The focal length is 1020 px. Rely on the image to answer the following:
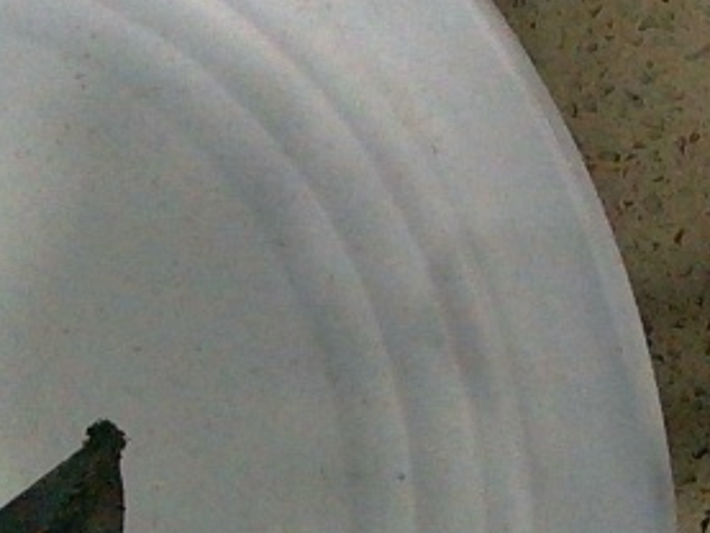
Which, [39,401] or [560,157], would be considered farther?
[39,401]

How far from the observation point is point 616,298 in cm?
10.2

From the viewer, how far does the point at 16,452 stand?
5.16 inches

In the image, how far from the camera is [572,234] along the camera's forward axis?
0.10 meters

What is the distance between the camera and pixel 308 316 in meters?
0.13

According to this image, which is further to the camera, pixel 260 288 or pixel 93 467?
pixel 260 288

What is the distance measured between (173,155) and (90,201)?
1.2 cm

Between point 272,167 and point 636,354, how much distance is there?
0.05 metres

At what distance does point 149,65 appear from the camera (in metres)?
0.13

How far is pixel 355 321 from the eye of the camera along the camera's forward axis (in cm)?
12.3

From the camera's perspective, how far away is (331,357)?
0.409 feet

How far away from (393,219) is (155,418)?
39mm

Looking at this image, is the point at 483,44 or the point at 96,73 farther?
the point at 96,73

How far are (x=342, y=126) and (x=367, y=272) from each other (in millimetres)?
18

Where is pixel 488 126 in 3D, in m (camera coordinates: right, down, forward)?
(0.014, -0.015, 0.108)

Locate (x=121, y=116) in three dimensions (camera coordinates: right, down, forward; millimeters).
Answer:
(-29, -19, 132)

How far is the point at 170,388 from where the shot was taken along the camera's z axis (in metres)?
0.13

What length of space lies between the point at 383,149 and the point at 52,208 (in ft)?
0.14

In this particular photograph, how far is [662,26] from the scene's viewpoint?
0.13m

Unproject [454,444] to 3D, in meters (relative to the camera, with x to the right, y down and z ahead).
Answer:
(0.012, 0.020, 0.118)

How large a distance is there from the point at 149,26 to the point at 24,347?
4.3cm
